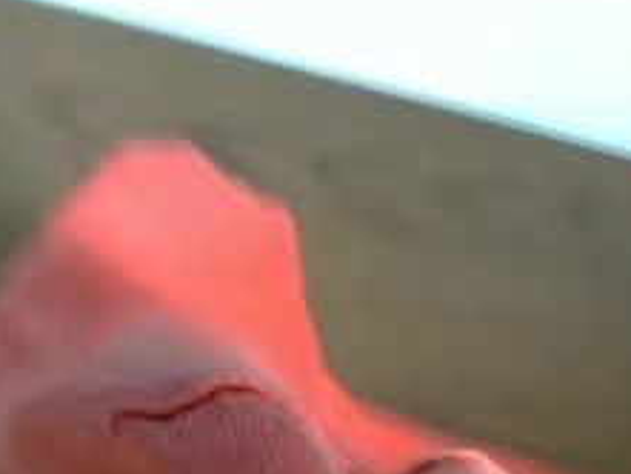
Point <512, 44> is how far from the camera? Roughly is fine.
Roughly 76 centimetres.
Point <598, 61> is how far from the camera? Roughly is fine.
Roughly 78 centimetres.
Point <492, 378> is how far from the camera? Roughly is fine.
Roughly 66 centimetres.
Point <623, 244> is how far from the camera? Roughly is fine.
Roughly 81 centimetres.
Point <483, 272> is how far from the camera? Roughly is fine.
Roughly 72 centimetres.
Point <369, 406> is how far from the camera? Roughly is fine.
Roughly 61 centimetres.
